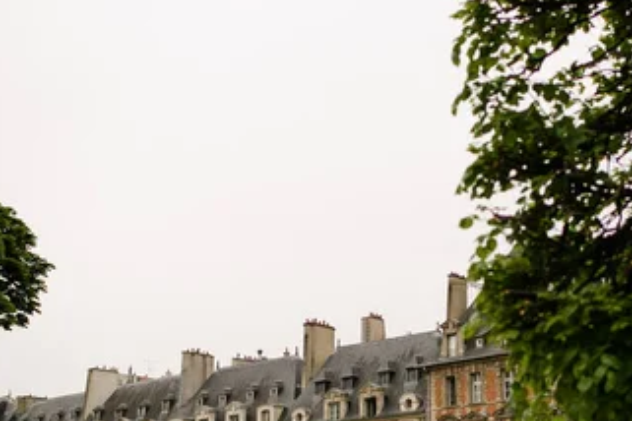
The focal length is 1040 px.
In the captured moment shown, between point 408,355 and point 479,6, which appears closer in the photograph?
point 479,6

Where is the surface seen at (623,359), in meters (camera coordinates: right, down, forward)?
(1.91, 0.92, 6.29)

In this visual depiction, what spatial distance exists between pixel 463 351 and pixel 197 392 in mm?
25283

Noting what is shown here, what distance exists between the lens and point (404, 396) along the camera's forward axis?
60.8 m

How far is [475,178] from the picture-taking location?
7974 mm

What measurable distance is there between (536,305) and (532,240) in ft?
2.27

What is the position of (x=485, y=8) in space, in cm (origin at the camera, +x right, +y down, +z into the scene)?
(140, -166, 857)

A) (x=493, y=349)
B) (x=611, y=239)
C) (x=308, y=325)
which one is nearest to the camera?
(x=611, y=239)

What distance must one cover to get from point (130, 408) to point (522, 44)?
7461 centimetres

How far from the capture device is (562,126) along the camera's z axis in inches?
294

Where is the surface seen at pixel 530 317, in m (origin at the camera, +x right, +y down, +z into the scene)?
(1.50, 0.75, 7.16)

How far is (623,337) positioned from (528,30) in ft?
9.89

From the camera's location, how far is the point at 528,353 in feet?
22.9

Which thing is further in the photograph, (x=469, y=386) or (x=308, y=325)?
(x=308, y=325)

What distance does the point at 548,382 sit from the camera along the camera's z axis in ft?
23.0

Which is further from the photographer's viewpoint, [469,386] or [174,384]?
[174,384]

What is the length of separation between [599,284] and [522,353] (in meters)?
0.71

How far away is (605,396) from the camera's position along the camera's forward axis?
20.7 feet

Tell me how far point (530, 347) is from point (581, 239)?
116cm

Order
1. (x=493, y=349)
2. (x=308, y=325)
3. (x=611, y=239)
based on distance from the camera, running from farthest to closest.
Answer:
(x=308, y=325) → (x=493, y=349) → (x=611, y=239)

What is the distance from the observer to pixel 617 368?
6.11 metres

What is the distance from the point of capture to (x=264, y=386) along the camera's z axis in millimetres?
70988

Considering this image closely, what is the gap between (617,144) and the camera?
805 cm
